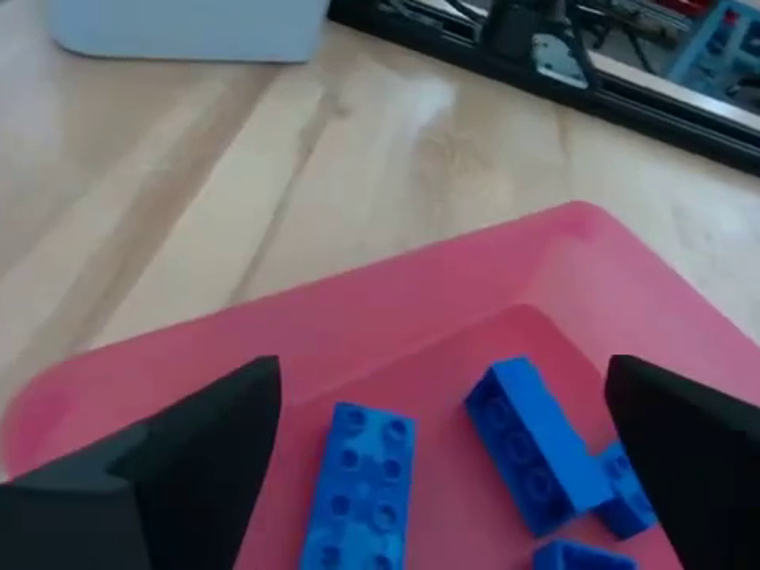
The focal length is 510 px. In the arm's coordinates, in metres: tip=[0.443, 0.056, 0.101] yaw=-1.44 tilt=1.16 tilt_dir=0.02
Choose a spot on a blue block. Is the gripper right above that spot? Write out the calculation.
Blue block: pixel (355, 539)
Where the gripper would land: (367, 515)
Error right in the picture ≈ -0.004 m
Error up in the picture ≈ -0.007 m
Picture right, in the arm's axes = (cos(yaw), sin(yaw)) = (cos(-1.44), sin(-1.44)) = (0.130, -0.991)
Picture up, in the arm's axes = (-sin(yaw), cos(yaw)) = (0.991, 0.130)
Move = error right · picture right + error up · picture up = -0.004 · (0.130, -0.991) + (-0.007) · (0.991, 0.130) = (-0.007, 0.003) m
New position = tip + move = (0.443, 0.056) + (-0.007, 0.003) = (0.436, 0.059) m
Distance to move = √((-0.007)² + 0.003²) = 0.008 m
Lined up (within 0.02 m)? 0.008 < 0.02, so yes
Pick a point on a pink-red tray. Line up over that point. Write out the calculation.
Pink-red tray: pixel (545, 287)
Where the gripper would land: (367, 515)
Error right in the picture ≈ 0.095 m
Error up in the picture ≈ 0.134 m
Picture right, in the arm's axes = (cos(yaw), sin(yaw)) = (cos(-1.44), sin(-1.44)) = (0.130, -0.991)
Picture up, in the arm's axes = (-sin(yaw), cos(yaw)) = (0.991, 0.130)
Move = error right · picture right + error up · picture up = 0.095 · (0.130, -0.991) + 0.134 · (0.991, 0.130) = (0.145, -0.077) m
New position = tip + move = (0.443, 0.056) + (0.145, -0.077) = (0.588, -0.021) m
Distance to move = √(0.145² + (-0.077)²) = 0.164 m
Already lined up (within 0.02 m)? 0.164 ≥ 0.02, so no
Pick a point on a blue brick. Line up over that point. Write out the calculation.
Blue brick: pixel (626, 513)
Where the gripper would land: (367, 515)
Error right in the picture ≈ 0.107 m
Error up in the picture ≈ 0.015 m
Picture right, in the arm's axes = (cos(yaw), sin(yaw)) = (cos(-1.44), sin(-1.44)) = (0.130, -0.991)
Picture up, in the arm's axes = (-sin(yaw), cos(yaw)) = (0.991, 0.130)
Move = error right · picture right + error up · picture up = 0.107 · (0.130, -0.991) + 0.015 · (0.991, 0.130) = (0.029, -0.104) m
New position = tip + move = (0.443, 0.056) + (0.029, -0.104) = (0.472, -0.048) m
Distance to move = √(0.029² + (-0.104)²) = 0.108 m
Already lined up (within 0.02 m)? 0.108 ≥ 0.02, so no
